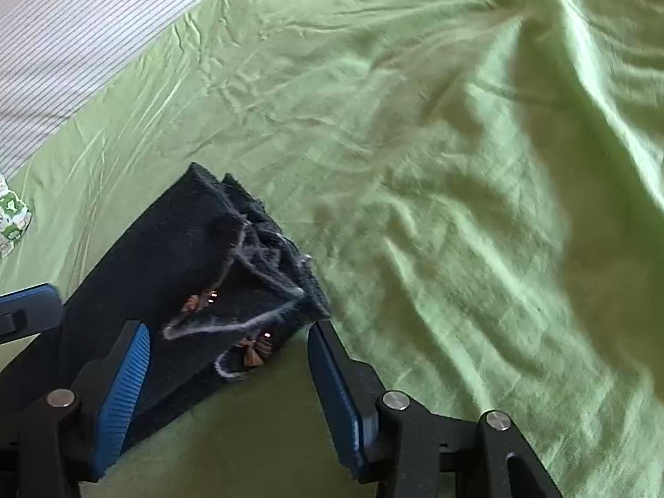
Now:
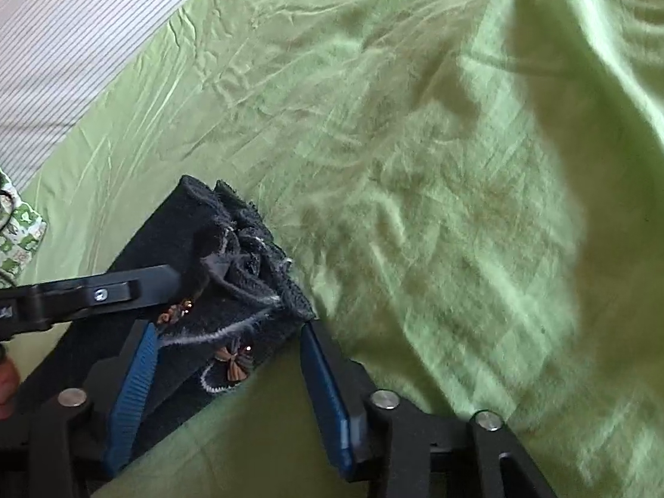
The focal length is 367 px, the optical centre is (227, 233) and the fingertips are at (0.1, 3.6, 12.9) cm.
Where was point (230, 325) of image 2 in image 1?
[260, 315]
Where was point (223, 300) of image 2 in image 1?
[255, 291]
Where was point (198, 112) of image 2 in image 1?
[203, 114]
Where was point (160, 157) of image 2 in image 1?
[161, 155]
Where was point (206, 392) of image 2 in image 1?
[220, 377]
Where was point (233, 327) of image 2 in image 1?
[264, 317]
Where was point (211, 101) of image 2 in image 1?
[217, 105]
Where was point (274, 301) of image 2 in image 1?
[300, 293]
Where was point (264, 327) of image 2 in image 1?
[289, 317]
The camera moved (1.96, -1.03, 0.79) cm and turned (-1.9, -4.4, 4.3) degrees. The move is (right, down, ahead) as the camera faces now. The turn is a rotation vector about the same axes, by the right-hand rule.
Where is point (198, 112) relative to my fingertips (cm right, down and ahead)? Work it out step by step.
Match in image 1: (203, 114)
Lens distortion: small
Corrected for the turn = (203, 114) rotated by (1.9, 4.4, -4.3) degrees = (222, 102)
Disparity in x = 222 - 198 = 24 px
Pixels from centre = 222 - 227 = -5 px
Depth = (focal length · move right - pixels from centre · move ahead) / disparity = (367 · 1.96 - (-5) · 0.79) / 24 = (719.32 - (-3.95)) / 24 = 723.27 / 24 = 30.1 cm
Right of the camera ≈ -2.5 cm
Down from the camera ≈ -10.3 cm
Offset = (right, down, depth) - fingertips = (-2.5, -10.3, 30.1) - (0.1, 3.6, 12.9) = (-2.6, -13.9, 17.2) cm
Between the fingers? no
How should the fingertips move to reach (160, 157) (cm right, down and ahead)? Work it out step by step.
Match in image 1: (161, 155)
Lens distortion: small
Corrected for the turn = (161, 155) rotated by (1.9, 4.4, -4.3) degrees = (183, 147)
Disparity in x = 183 - 160 = 23 px
Pixels from centre = 183 - 227 = -44 px
Depth = (focal length · move right - pixels from centre · move ahead) / disparity = (367 · 1.96 - (-44) · 0.79) / 23 = (719.32 - (-34.76)) / 23 = 754.08 / 23 = 32.8 cm
Right of the camera ≈ -6.2 cm
Down from the camera ≈ -6.9 cm
Offset = (right, down, depth) - fingertips = (-6.2, -6.9, 32.8) - (0.1, 3.6, 12.9) = (-6.3, -10.5, 19.9) cm
Between the fingers? no
